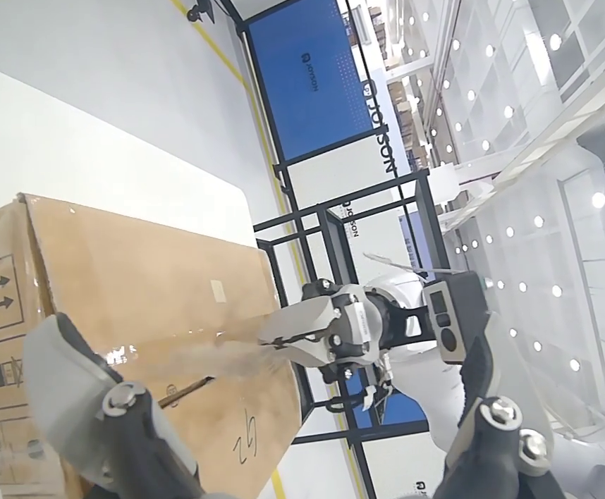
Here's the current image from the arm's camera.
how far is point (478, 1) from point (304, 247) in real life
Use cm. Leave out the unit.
446.7
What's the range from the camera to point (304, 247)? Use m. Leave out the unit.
3.366
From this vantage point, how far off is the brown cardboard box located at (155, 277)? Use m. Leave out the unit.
0.228
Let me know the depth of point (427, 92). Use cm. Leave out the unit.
536.4
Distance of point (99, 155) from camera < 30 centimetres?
no
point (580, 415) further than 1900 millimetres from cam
yes
